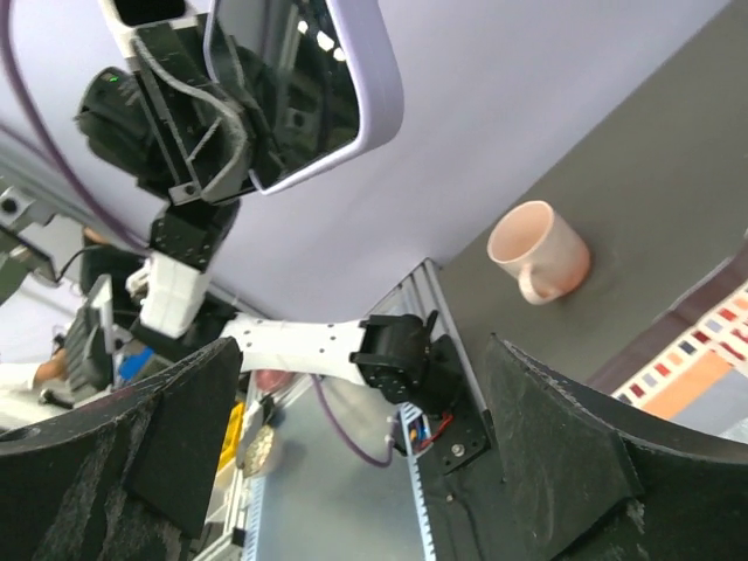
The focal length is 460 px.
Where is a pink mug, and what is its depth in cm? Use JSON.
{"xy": [538, 250], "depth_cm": 49.2}
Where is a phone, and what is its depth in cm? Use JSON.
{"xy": [313, 82], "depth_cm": 12.0}
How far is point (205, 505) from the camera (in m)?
0.115
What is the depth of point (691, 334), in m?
0.402
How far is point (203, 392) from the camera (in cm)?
11.4
